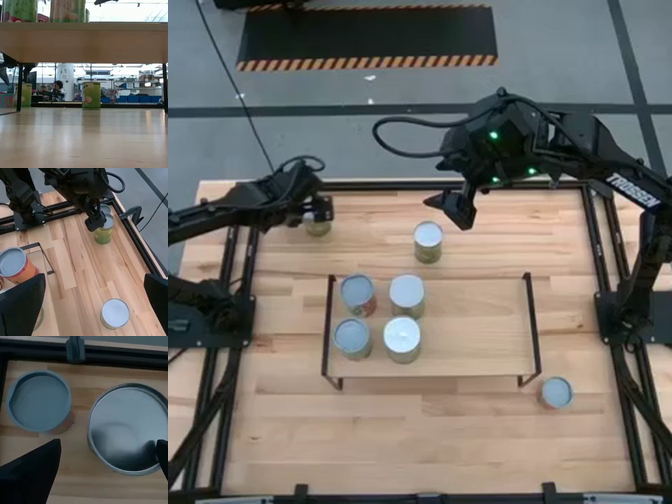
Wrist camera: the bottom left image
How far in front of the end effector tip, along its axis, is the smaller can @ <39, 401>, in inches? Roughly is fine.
Approx. 2 in.

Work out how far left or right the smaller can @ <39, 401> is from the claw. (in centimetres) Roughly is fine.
Maybe 7 cm to the left.

